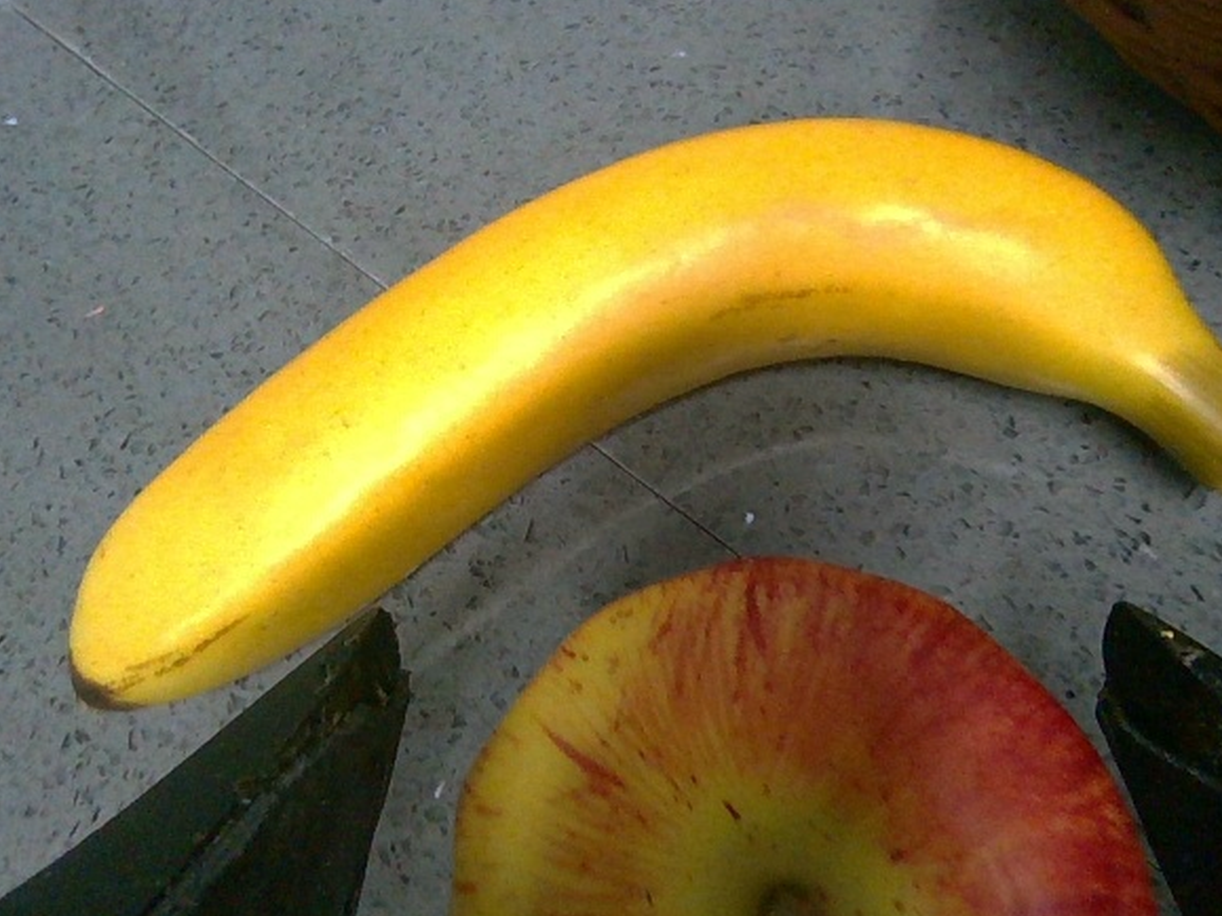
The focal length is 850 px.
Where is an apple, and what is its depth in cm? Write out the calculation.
Position in the image: (828, 769)
Edges: (488, 746), (1092, 746)
Apparent size = 1092 - 488 = 604 px
Actual size: about 5.7 cm
Depth = focal length * actual size / apparent size = 850 * 5.7 / 604 = 8.0 cm
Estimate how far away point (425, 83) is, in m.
0.214
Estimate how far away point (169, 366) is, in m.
0.185
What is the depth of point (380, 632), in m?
0.096
